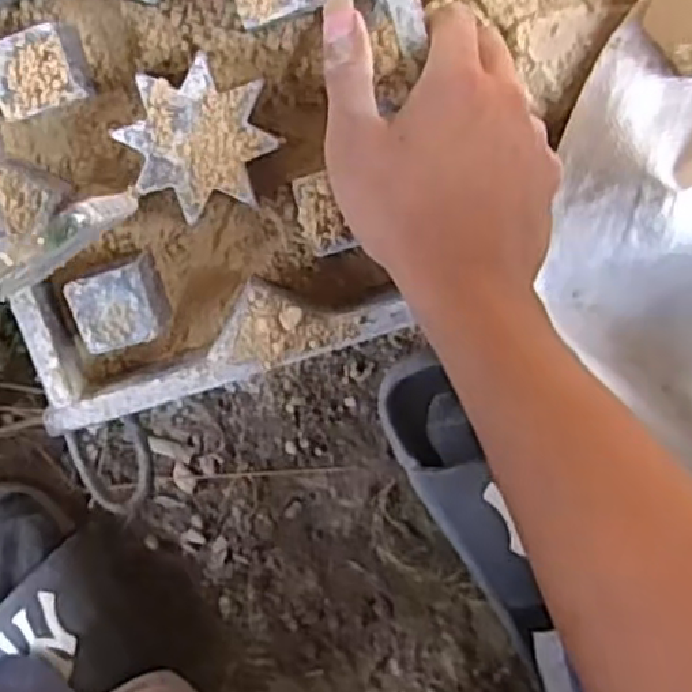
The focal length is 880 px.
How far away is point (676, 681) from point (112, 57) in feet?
1.127

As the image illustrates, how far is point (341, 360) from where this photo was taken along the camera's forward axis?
0.580 metres

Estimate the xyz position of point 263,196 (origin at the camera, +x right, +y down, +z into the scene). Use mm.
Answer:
(-43, -76, 435)

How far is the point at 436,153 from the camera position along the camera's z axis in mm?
371

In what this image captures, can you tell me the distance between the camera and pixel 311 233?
41.0 cm

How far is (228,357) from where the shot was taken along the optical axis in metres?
0.427

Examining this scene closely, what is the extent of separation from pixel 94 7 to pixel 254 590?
0.386 metres

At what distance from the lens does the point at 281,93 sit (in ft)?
1.403

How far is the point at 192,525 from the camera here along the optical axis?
1.960 ft

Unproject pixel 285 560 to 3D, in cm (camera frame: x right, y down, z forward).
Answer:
(-4.6, 13.9, 60.9)

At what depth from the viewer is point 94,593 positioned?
1.920 ft

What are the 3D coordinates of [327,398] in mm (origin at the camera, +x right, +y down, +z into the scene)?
(-16, 31, 585)

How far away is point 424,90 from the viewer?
377 millimetres

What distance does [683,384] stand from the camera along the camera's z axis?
1.864 ft

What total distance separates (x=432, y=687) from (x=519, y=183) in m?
0.366
